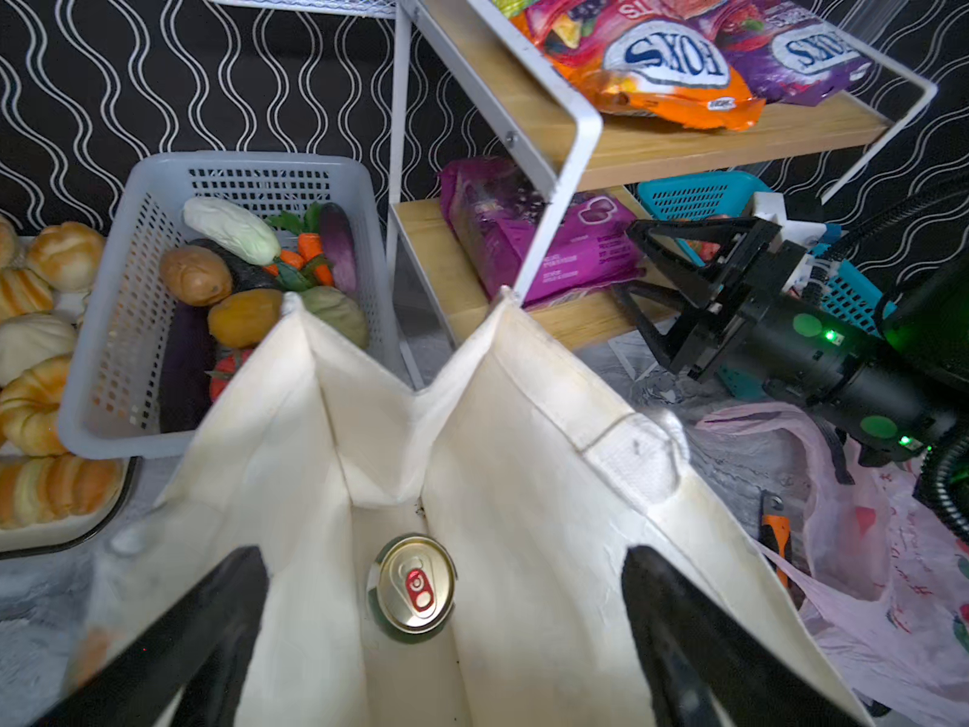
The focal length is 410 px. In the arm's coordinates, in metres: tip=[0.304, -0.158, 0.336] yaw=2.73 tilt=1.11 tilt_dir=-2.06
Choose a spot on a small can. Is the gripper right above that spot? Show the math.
Small can: pixel (413, 571)
Where the gripper would land: (388, 636)
Gap right in the image ≈ 0.014 m
Gap up in the image ≈ 0.035 m
Image right, in the arm's axes = (cos(yaw), sin(yaw)) = (cos(2.73), sin(2.73)) = (-0.916, 0.400)
Image up, in the arm's axes = (-sin(yaw), cos(yaw)) = (-0.400, -0.916)
Move = gap right × image right + gap up × image up = 0.014 × (-0.916, 0.400) + 0.035 × (-0.400, -0.916) = (-0.027, -0.026) m
Target = tip + move = (0.304, -0.158) + (-0.027, -0.026) = (0.277, -0.184) m
Distance to move = √((-0.027)² + (-0.026)²) = 0.037 m
Lined up (within 0.02 m)? 0.037 ≥ 0.02, so no
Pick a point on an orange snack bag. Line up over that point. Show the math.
Orange snack bag: pixel (635, 54)
Where the gripper would land: (388, 636)
Gap right in the image ≈ 0.090 m
Gap up in the image ≈ 0.206 m
Image right, in the arm's axes = (cos(yaw), sin(yaw)) = (cos(2.73), sin(2.73)) = (-0.916, 0.400)
Image up, in the arm's axes = (-sin(yaw), cos(yaw)) = (-0.400, -0.916)
Move = gap right × image right + gap up × image up = 0.090 × (-0.916, 0.400) + 0.206 × (-0.400, -0.916) = (-0.165, -0.153) m
Target = tip + move = (0.304, -0.158) + (-0.165, -0.153) = (0.139, -0.311) m
Distance to move = √((-0.165)² + (-0.153)²) = 0.225 m
Lined up to begin with (within 0.02 m)? 0.225 ≥ 0.02, so no
